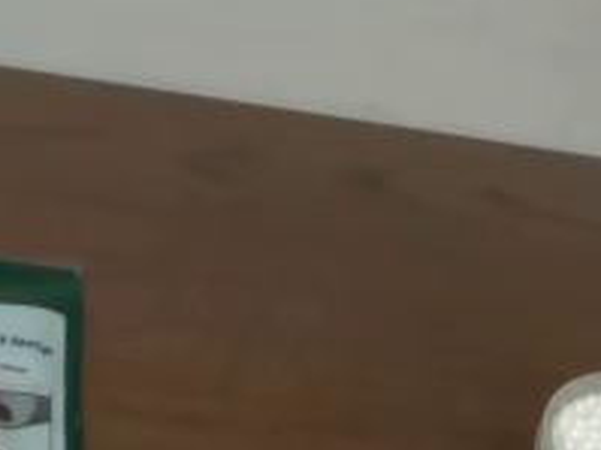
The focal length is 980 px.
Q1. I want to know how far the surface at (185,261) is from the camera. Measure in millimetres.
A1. 451 millimetres or so.

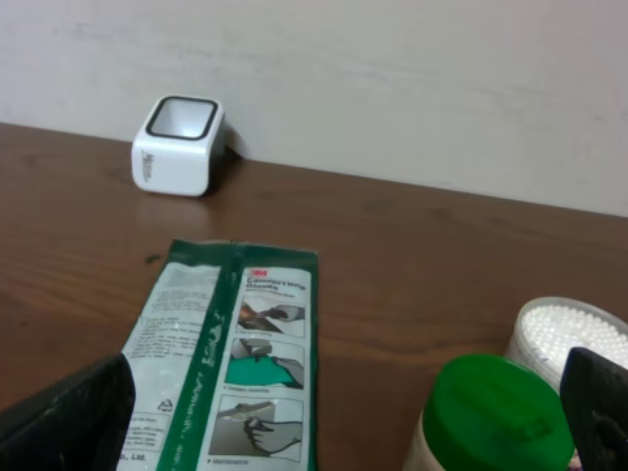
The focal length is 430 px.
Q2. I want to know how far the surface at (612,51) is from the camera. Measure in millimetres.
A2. 483 millimetres or so.

